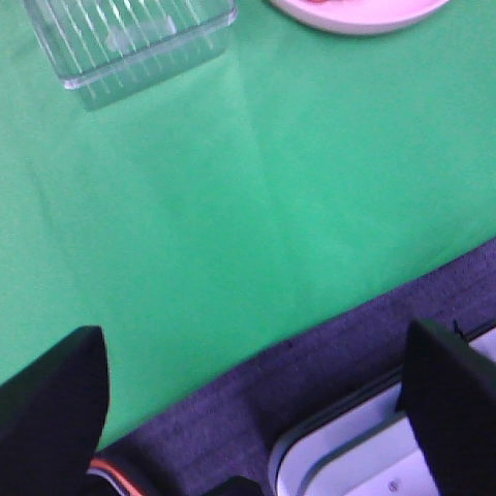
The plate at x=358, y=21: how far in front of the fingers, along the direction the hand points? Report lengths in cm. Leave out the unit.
31.8
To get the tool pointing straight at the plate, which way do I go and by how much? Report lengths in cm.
right: 8.4 and up: 7.9
